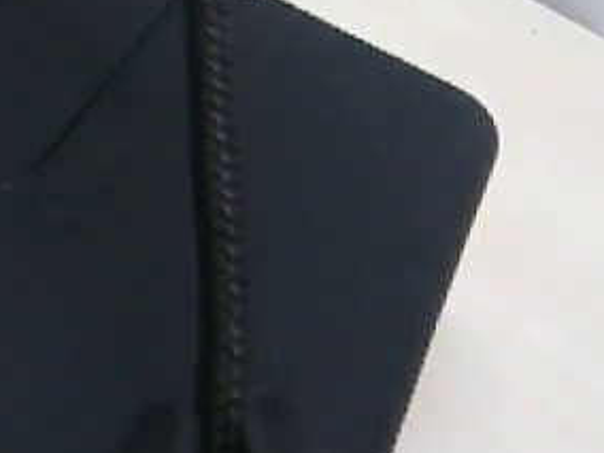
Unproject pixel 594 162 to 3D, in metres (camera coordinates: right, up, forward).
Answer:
(0.091, 0.020, 0.344)

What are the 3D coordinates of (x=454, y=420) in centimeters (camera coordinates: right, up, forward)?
(3.6, -4.6, 25.5)

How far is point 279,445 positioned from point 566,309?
7.86 inches

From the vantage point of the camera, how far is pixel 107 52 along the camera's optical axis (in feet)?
0.643

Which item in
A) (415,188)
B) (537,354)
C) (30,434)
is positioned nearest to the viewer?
(30,434)

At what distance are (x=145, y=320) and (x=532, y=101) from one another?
22.3 centimetres

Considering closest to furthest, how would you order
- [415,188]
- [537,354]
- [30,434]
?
1. [30,434]
2. [415,188]
3. [537,354]

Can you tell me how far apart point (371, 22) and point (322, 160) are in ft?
0.529

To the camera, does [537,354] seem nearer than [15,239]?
No

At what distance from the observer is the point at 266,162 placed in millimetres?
194

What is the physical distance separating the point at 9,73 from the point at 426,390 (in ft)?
0.425

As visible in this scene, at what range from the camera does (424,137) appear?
21.6cm

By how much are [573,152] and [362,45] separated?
137 mm

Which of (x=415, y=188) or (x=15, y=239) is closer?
(x=15, y=239)

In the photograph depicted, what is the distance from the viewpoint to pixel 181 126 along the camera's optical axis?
0.626 ft

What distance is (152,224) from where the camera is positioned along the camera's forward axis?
17.4cm

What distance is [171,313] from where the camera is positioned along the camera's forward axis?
0.537ft

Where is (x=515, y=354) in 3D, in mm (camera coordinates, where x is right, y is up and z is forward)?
(54, -33, 277)

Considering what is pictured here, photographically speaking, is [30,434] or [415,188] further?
[415,188]

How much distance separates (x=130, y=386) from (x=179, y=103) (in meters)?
0.062

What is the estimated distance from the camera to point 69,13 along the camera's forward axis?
19.9 cm

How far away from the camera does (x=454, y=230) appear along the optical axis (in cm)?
20.2

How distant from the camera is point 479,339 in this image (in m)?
0.276
